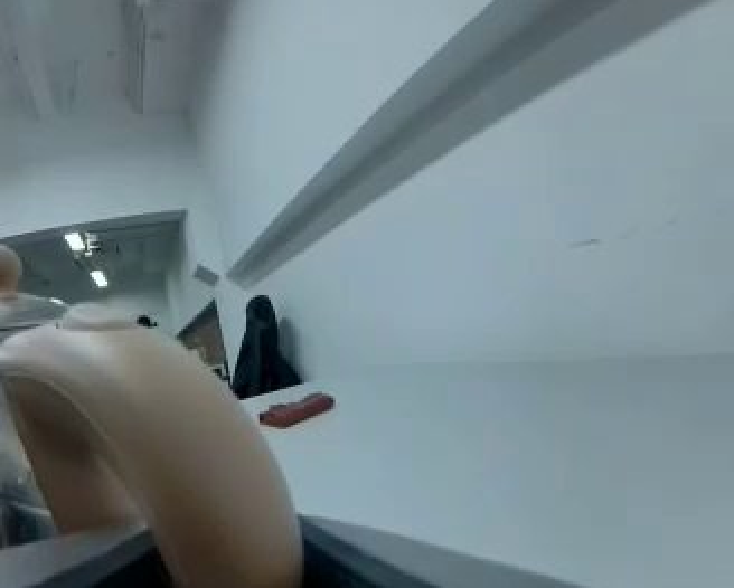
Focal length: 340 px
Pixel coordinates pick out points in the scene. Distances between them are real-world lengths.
The point at (540, 235) and the point at (52, 119) are 3257mm apart.
The point at (130, 133) and the point at (227, 220) are 1254mm apart.
The point at (399, 197) and the point at (441, 349) are 500mm apart.
From where the picture was taken, the point at (130, 133) is about 2224mm away.
The camera's distance to the point at (441, 349) is greater than its distance to the point at (540, 235) by 290mm.
The distance between the camera and the point at (227, 220) comes out to 2173mm.
Relative to the camera, the point at (52, 119) sits at a depth of 1830mm.
